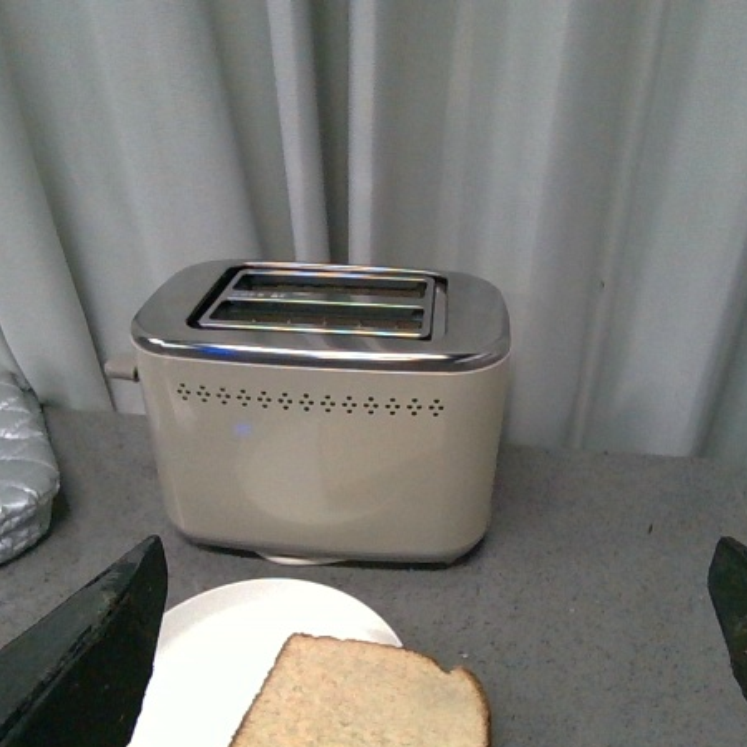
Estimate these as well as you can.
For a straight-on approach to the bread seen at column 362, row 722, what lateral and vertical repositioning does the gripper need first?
Left 13 mm and down 256 mm
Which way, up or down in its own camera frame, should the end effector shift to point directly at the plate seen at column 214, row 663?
Down
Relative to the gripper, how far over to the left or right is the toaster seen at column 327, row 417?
Left 36 mm
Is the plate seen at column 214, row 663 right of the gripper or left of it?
Left
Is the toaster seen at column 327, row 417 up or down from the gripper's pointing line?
Down
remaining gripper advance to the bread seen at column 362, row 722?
About 146 mm
